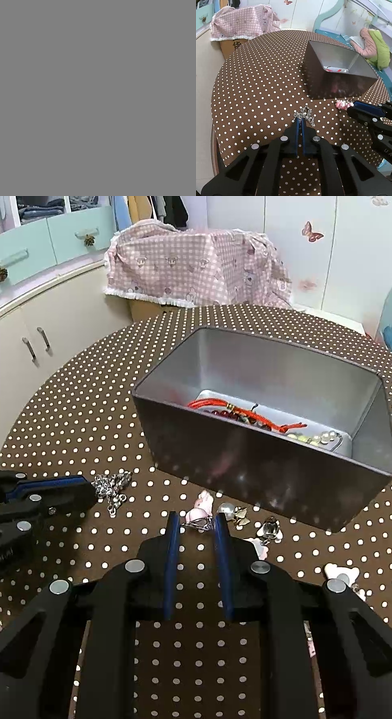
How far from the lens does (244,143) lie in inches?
4.27

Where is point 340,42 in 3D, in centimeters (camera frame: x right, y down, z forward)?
(22.7, -28.0, 36.0)

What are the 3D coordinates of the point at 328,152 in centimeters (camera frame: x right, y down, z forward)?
(2.6, 4.3, 5.9)

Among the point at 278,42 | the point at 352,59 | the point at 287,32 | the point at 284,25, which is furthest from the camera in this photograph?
the point at 284,25

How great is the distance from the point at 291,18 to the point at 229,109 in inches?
61.81

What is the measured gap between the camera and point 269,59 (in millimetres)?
210

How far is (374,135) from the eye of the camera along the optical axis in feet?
0.224

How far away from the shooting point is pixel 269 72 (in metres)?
0.186

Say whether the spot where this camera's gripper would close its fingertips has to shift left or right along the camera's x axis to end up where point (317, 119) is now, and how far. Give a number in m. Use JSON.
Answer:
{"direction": "right", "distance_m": 0.030}

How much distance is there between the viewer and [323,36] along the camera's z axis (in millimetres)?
360

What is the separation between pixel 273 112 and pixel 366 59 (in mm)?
1437

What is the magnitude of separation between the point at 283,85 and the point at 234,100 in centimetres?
9.7

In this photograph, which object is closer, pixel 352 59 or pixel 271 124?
pixel 271 124

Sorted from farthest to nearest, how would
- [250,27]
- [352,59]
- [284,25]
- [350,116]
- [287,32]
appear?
[284,25], [250,27], [287,32], [352,59], [350,116]

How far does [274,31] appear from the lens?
972mm

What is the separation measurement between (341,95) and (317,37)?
1.046ft

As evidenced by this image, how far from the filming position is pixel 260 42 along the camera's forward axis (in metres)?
0.257

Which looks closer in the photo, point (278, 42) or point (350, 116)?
point (350, 116)

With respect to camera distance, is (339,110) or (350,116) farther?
(339,110)

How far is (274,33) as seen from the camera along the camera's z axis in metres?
0.310

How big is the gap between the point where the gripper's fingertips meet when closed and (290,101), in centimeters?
4.0

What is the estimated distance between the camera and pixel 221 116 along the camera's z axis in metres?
0.122

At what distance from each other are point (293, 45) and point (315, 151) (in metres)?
0.289

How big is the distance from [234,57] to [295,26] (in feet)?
4.800

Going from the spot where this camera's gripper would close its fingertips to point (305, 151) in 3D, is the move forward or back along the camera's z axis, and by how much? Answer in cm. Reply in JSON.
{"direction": "back", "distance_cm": 6.3}

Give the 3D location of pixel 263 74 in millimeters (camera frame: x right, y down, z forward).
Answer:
(-64, -48, 180)

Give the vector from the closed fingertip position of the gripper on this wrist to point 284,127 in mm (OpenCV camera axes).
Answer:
(-22, 9, 1)
